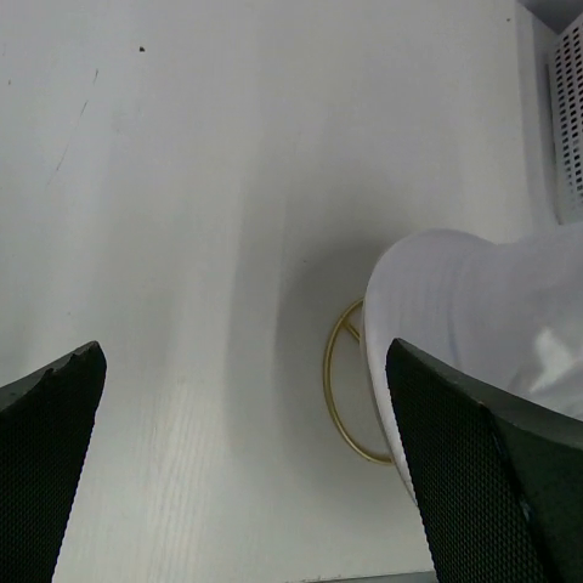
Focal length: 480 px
Query: tool tip to the white hat seen at [513, 304], distance please
Report lengths in centimeters.
Result: 16.0 cm
